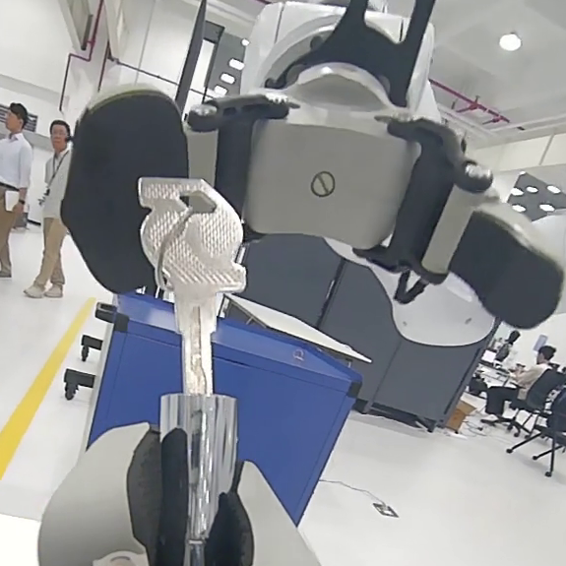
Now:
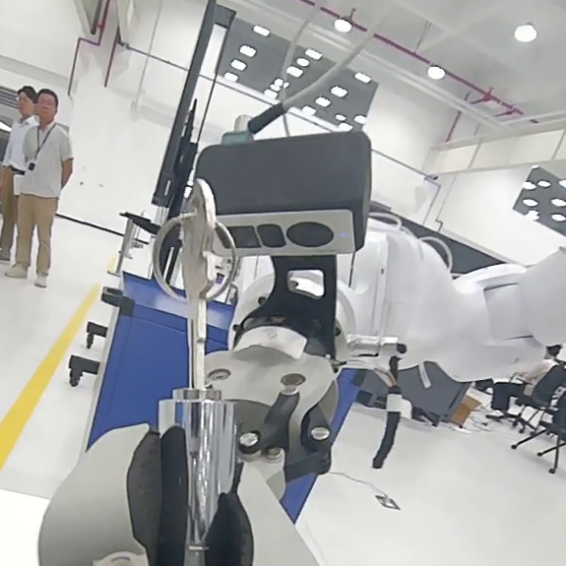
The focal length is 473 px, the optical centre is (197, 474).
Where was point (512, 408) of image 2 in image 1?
[506, 412]
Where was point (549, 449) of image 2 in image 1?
[545, 452]
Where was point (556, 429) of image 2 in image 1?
[551, 432]
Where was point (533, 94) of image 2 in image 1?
[518, 102]
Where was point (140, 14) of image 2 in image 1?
[129, 29]
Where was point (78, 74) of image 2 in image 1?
[69, 90]
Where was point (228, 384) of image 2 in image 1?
moved
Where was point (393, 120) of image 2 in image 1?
hidden
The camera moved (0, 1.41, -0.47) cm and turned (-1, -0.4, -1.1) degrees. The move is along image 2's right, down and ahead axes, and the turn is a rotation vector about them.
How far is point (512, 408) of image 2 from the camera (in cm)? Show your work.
Match in image 1: (506, 412)
Lens distortion: too large to triangulate
Depth by eye: about 537.6 cm
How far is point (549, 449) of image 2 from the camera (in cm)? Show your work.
Match in image 1: (545, 452)
Lens distortion: too large to triangulate
Depth by eye: about 479.8 cm
